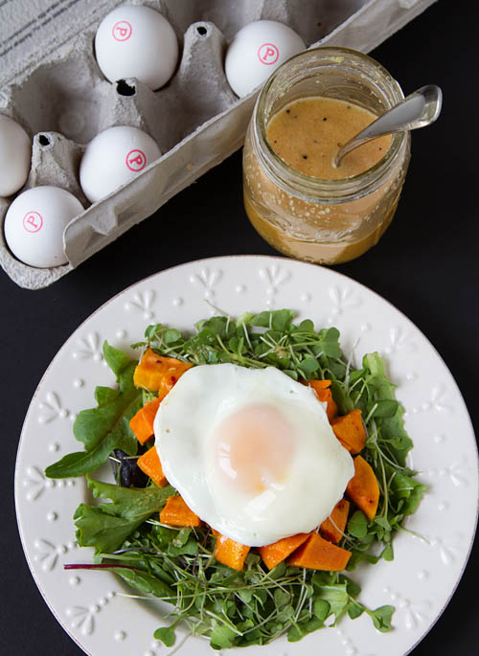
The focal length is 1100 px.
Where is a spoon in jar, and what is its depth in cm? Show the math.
Location: (399, 119)
Opposite edges: (332, 163), (442, 94)
Span in the image = √((442 − 332)² + (163 − 94)²) = 130 px
True span ≈ 6.1 cm
Distance = focal length × true span / span in the image = 1100 × 6.1 / 130 = 51.6 cm
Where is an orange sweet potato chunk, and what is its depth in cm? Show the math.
Location: (364, 487)
Opposite edges: (358, 456), (370, 520)
Span in the image = √((370 − 358)² + (520 − 456)²) = 65 px
True span ≈ 3.5 cm
Distance = focal length × true span / span in the image = 1100 × 3.5 / 65 = 59.2 cm
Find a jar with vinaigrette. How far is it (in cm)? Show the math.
Location: (308, 154)
Opposite edges: (314, 261), (331, 47)
Span in the image = √((331 − 314)² + (261 − 47)²) = 215 px
True span ≈ 11.4 cm
Distance = focal length × true span / span in the image = 1100 × 11.4 / 215 = 58.3 cm
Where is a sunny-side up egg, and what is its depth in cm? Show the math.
Location: (250, 452)
Opposite edges: (170, 393), (330, 511)
Span in the image = √((330 − 170)² + (511 − 393)²) = 199 px
True span ≈ 10.4 cm
Distance = focal length × true span / span in the image = 1100 × 10.4 / 199 = 57.5 cm
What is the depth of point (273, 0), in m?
0.62
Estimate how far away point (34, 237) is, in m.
0.59
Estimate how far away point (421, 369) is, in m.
0.60
